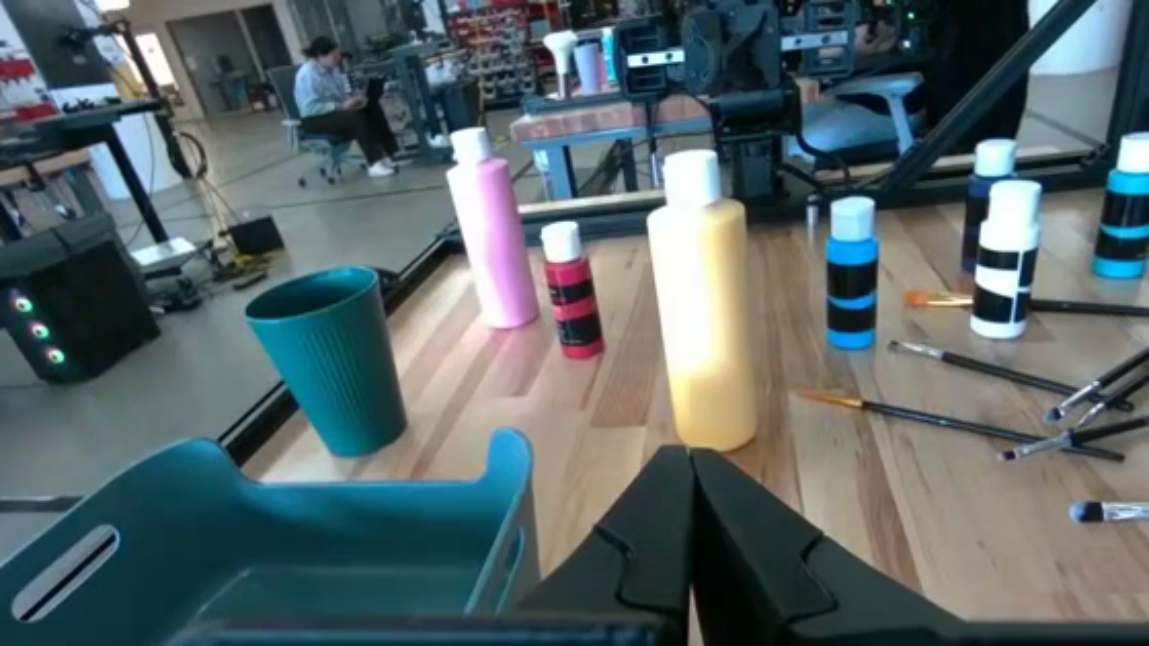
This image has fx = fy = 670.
> Need the farther of the tall yellow bottle at (698, 224) and the tall pink squeeze bottle at (481, 173) from the camera.
The tall pink squeeze bottle.
> What is the real-world size of the tall pink squeeze bottle at (481, 173) at its longest? No need to be exact.
16 centimeters.
> 9 centimeters wide hole, the tall pink squeeze bottle at (481, 173) pass or not
True or false?
True.
